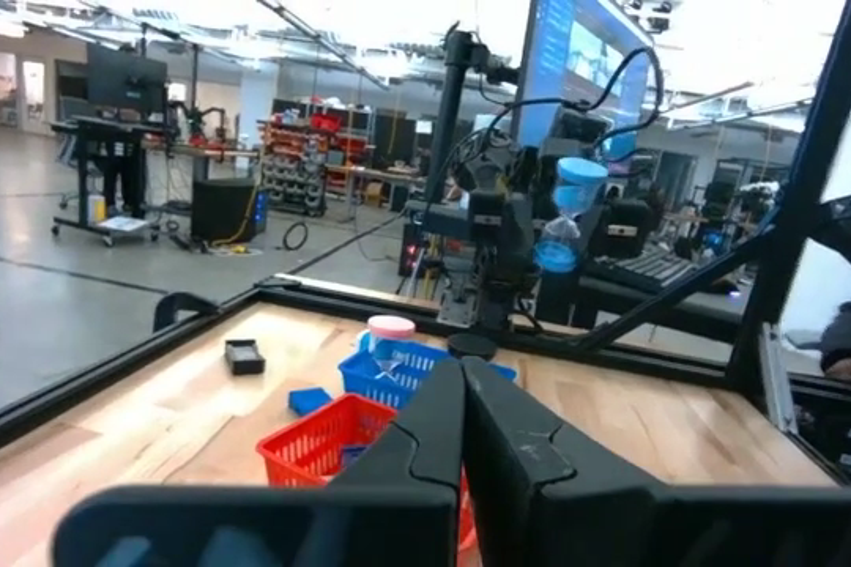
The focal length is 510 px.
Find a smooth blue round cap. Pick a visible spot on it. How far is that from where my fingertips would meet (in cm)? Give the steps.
Where the fingertips would meet: at (461, 377), depth ≈ 11.0 cm
Smooth blue round cap: at (555, 254), depth ≈ 48.6 cm
Ahead = object depth - fingertip depth = 48.6 - 11.0 = 37.6 cm
Right of the fingertips ≈ 12.4 cm
Down from the fingertips ≈ -5.1 cm
Straight-line distance = √(ahead² + right² + down²) = √(37.6² + 12.4² + (-5.1)²) = 39.9 cm
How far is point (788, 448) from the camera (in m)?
0.57
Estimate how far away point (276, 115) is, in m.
4.86
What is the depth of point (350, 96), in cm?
483.9
